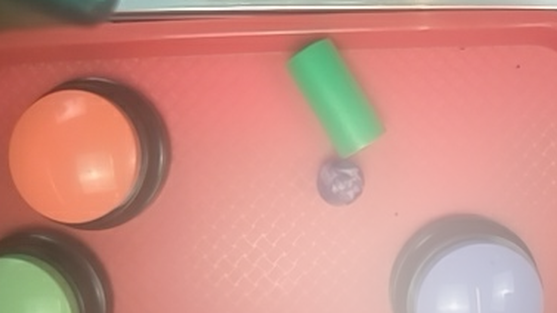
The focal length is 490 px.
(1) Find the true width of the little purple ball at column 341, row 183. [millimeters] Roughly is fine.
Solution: 26 mm
